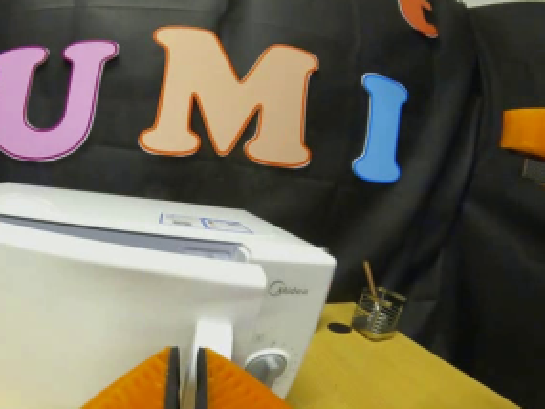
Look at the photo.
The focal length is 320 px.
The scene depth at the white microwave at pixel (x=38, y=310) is 13.1 cm.
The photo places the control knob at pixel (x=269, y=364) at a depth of 21.5 cm.
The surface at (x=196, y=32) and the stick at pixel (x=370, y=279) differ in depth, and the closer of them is the surface at (x=196, y=32).
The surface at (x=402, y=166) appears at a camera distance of 71.7 cm.
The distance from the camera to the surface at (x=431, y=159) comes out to 72.7 cm.
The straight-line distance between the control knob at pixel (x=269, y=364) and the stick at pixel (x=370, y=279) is 44.4 cm.
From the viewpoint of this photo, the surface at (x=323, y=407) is 32.0 cm away.
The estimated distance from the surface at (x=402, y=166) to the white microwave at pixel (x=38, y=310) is 76.3 cm.
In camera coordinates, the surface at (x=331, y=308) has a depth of 70.3 cm.
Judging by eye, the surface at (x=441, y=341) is 80.2 cm from the camera.
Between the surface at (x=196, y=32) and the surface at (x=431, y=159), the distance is 64.0 cm.
